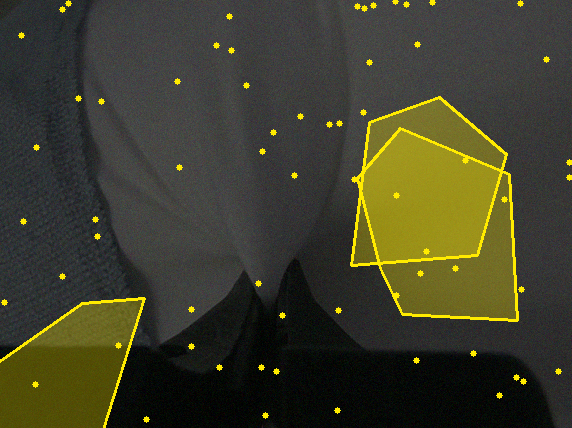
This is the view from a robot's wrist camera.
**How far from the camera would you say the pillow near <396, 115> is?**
0.163m

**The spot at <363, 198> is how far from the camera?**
0.166m

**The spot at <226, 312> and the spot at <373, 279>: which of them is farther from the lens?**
the spot at <373, 279>

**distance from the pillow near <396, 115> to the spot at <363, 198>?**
0.033m

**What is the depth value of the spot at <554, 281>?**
0.154m

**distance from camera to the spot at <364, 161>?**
0.166m

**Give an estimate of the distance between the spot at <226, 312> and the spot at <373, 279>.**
0.086m

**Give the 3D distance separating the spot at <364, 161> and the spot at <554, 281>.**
0.080m

